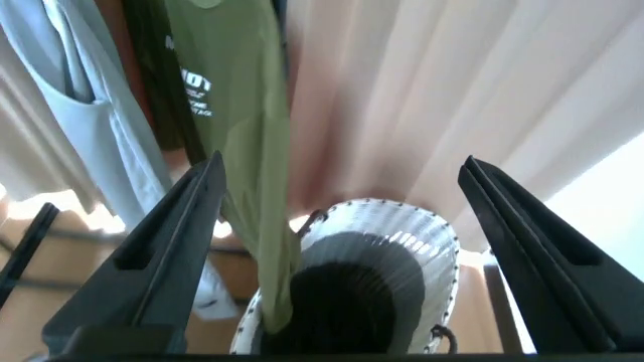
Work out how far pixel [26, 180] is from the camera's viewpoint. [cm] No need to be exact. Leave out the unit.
91
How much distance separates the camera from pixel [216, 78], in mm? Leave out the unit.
339
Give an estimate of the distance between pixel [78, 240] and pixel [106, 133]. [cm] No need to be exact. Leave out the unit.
91
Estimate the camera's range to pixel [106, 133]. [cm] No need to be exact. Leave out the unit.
30
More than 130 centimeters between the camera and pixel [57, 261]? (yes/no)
no
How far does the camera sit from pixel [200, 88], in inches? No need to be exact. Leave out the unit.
15
